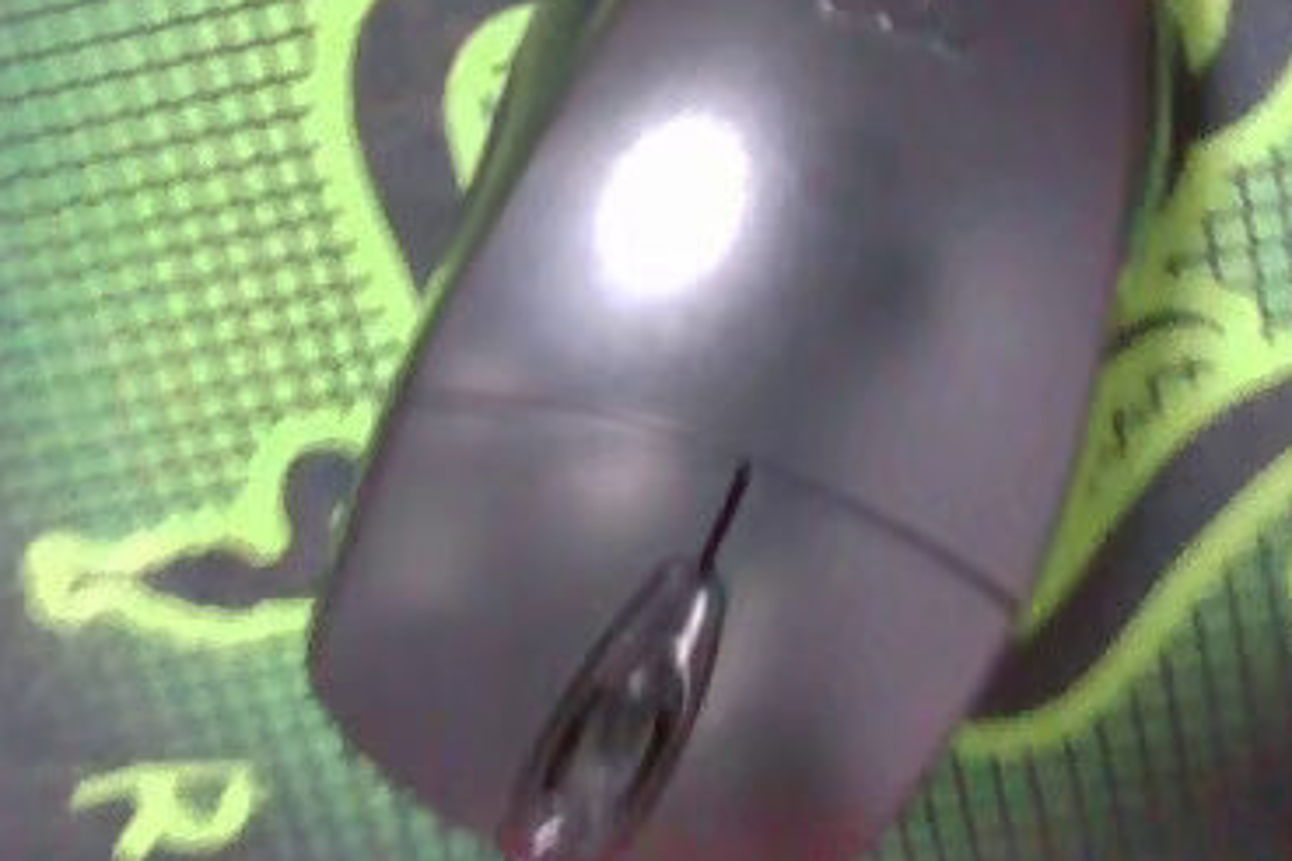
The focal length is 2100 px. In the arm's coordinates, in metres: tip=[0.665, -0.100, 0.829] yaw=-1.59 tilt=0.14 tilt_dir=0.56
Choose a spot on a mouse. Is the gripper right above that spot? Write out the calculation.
Mouse: pixel (730, 435)
Where the gripper would land: (684, 415)
Offset right in the picture ≈ 0.004 m
Offset up in the picture ≈ -0.002 m
Picture right, in the arm's axes = (cos(yaw), sin(yaw)) = (cos(-1.59), sin(-1.59)) = (-0.019, -1.000)
Picture up, in the arm's axes = (-sin(yaw), cos(yaw)) = (1.000, -0.019)
Move = offset right * picture right + offset up * picture up = 0.004 * (-0.019, -1.000) + (-0.002) * (1.000, -0.019) = (-0.002, -0.004) m
Target = tip + move = (0.665, -0.100) + (-0.002, -0.004) = (0.663, -0.104) m
Distance to move = sqrt((-0.002)^2 + (-0.004)^2) = 0.004 m
Lined up (within 0.02 m)? 0.004 < 0.02, so yes
